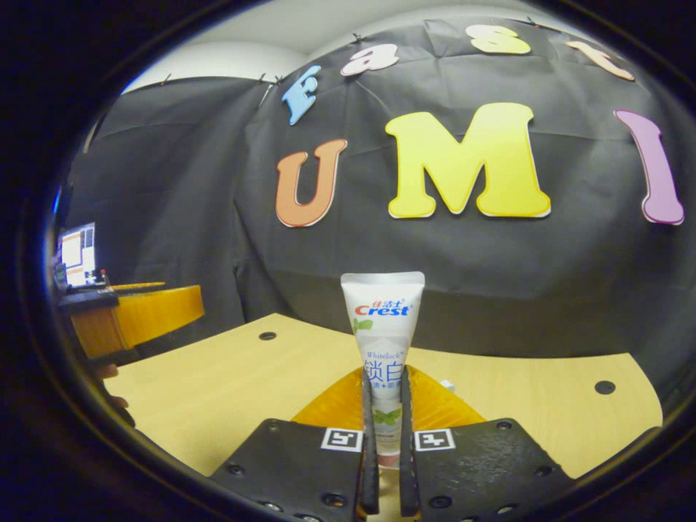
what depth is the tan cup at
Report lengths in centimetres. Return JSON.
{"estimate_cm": null}

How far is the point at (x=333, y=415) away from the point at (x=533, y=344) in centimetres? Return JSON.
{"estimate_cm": 47.1}

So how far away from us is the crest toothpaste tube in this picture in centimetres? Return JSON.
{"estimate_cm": 10.5}

